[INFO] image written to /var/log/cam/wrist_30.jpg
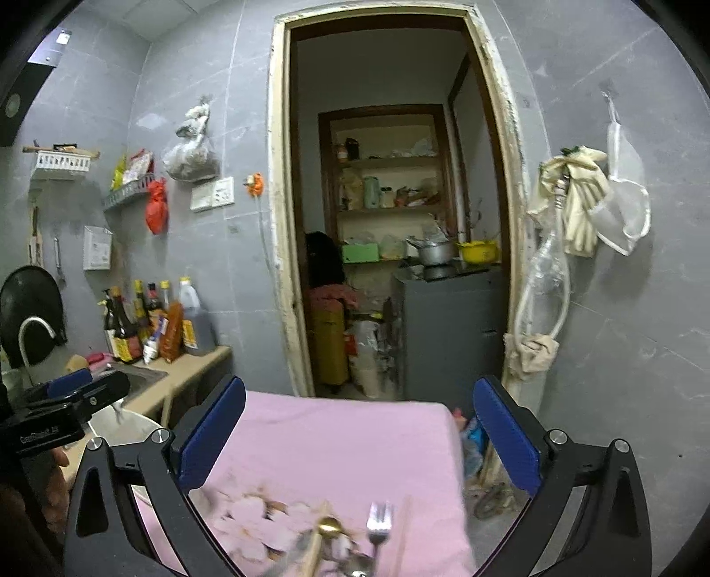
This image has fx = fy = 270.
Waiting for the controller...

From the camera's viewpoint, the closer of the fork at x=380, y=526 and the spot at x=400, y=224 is the fork at x=380, y=526.
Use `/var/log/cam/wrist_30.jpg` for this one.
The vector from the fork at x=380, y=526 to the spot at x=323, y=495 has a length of 3.5 inches.
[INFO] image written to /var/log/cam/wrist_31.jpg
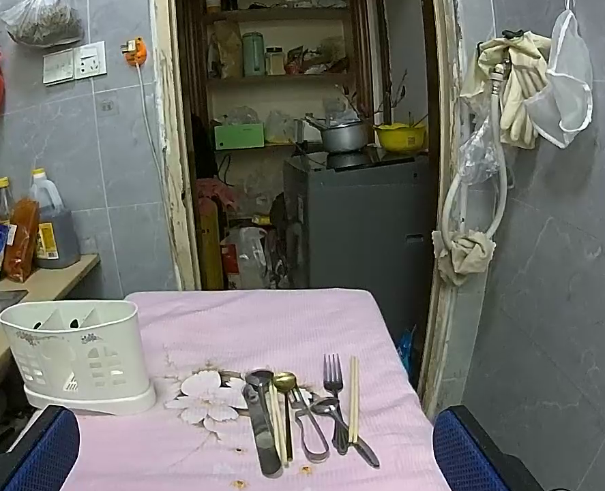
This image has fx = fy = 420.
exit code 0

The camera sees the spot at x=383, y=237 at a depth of 57.7 inches.
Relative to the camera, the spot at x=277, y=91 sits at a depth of 86.5 inches.
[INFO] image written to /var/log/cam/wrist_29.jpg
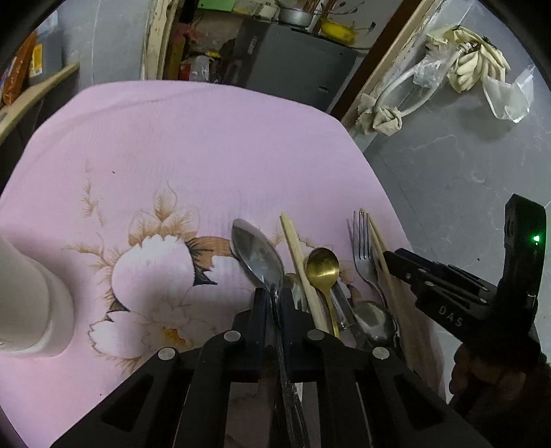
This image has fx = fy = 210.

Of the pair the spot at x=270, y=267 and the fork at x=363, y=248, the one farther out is the fork at x=363, y=248.
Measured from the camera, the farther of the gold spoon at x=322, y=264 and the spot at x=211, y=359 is the gold spoon at x=322, y=264.
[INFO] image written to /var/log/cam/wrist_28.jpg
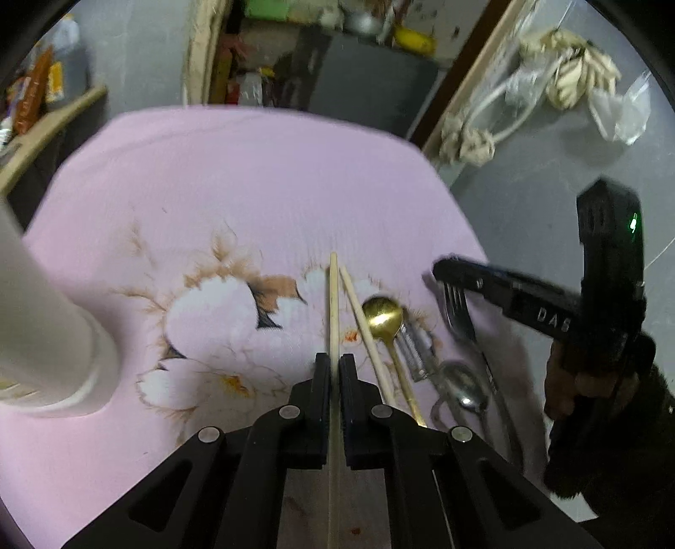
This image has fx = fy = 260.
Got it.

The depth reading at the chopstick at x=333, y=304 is 5.9 inches.
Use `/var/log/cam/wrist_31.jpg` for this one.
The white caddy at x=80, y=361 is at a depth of 16.1 inches.
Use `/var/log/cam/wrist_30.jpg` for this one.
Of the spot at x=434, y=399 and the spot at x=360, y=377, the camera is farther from the spot at x=360, y=377.
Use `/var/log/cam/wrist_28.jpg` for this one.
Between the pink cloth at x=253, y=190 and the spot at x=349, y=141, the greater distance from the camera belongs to the spot at x=349, y=141.
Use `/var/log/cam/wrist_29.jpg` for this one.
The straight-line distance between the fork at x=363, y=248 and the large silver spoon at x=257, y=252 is 4.1 inches.
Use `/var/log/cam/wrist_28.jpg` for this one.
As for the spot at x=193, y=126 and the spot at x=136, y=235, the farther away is the spot at x=193, y=126.
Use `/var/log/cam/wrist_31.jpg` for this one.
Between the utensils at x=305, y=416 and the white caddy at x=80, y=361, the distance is 10.4 inches.
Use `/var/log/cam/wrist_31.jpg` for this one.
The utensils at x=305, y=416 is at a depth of 17.5 inches.
